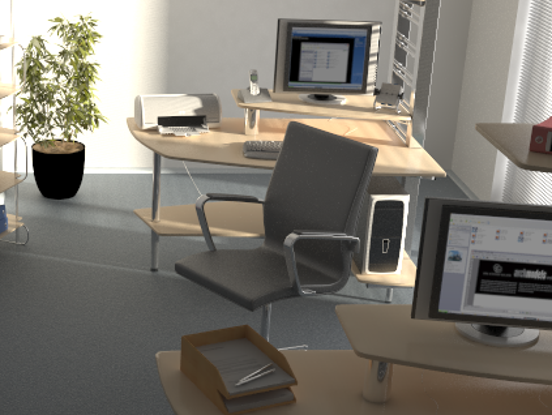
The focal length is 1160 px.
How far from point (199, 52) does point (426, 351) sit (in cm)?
446

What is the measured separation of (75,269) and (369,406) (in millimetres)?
3014

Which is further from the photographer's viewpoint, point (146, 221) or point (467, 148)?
point (467, 148)

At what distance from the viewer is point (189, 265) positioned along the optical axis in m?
4.78

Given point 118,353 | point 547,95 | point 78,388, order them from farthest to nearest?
1. point 547,95
2. point 118,353
3. point 78,388

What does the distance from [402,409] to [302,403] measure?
0.29 m

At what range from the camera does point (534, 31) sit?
679 cm

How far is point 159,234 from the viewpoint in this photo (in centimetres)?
584

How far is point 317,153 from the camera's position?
4.91m

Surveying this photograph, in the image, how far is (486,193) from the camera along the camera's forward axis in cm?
733

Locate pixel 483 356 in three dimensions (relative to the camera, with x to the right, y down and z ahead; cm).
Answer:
(59, 43, 334)

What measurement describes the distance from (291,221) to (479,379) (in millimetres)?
1581

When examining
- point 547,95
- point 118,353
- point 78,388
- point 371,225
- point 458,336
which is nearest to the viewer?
point 458,336

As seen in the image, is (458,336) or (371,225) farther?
(371,225)

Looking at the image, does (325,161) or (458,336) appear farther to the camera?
(325,161)

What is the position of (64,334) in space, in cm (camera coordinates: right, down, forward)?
(-98, 59, 529)

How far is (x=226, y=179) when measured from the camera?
7.64 meters

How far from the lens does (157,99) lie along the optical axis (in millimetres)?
5963

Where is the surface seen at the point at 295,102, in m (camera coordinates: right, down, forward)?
(0.10, -0.54, 6.01)

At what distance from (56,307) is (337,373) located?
2.40 metres

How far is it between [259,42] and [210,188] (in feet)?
3.24

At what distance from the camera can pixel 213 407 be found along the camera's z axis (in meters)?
3.27

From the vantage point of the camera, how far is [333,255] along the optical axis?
4.83 metres
